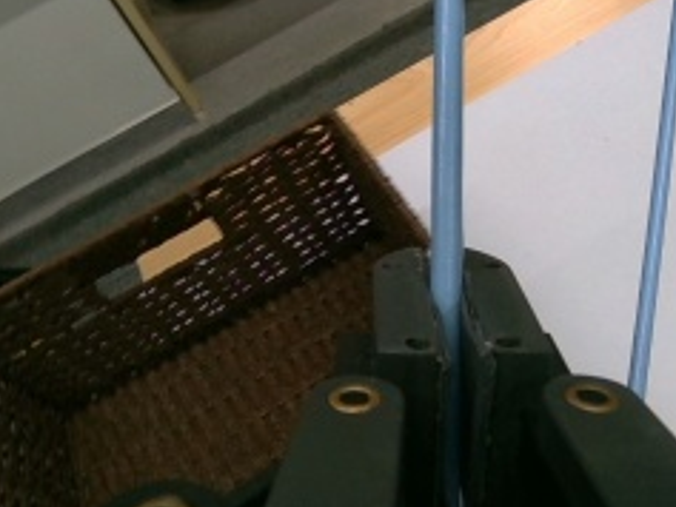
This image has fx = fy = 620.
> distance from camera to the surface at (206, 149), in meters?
~1.48m
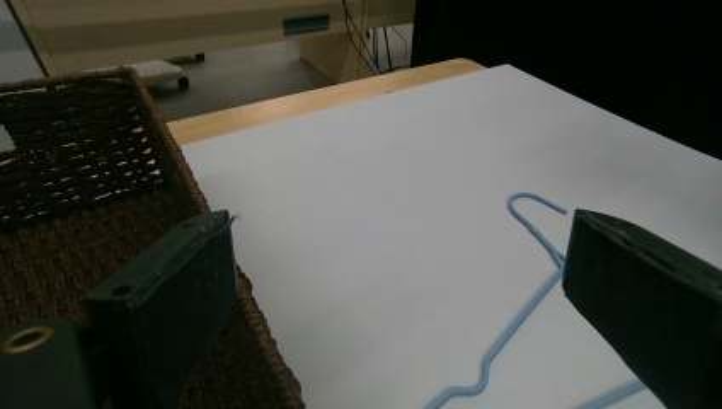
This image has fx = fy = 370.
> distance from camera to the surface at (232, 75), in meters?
~1.87m
